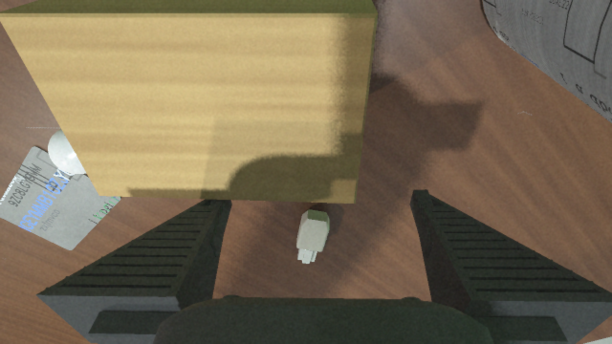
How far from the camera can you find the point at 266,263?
242mm

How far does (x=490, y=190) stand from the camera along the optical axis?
0.185 m

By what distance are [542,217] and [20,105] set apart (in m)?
0.300

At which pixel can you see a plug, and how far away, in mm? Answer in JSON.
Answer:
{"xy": [312, 234], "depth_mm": 200}

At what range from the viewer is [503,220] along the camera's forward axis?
0.200 metres

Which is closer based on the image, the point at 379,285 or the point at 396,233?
the point at 396,233

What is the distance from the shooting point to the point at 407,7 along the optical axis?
128mm

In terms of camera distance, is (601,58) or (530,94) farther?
(530,94)

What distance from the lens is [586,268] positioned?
0.737ft

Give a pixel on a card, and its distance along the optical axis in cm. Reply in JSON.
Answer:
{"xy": [54, 201], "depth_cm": 21.0}

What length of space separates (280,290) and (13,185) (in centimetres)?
19.6

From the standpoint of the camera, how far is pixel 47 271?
0.873 ft

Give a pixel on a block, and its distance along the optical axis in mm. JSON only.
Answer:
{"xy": [206, 93], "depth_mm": 82}

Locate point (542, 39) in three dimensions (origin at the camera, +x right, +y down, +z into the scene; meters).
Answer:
(0.065, -0.036, 0.088)

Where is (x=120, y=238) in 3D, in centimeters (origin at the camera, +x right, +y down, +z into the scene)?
(-13.4, 4.8, 23.2)

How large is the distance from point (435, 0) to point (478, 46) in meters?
0.028

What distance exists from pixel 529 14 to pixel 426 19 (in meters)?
0.046

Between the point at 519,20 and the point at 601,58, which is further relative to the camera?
the point at 519,20

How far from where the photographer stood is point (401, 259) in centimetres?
23.0

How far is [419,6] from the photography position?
0.128 meters
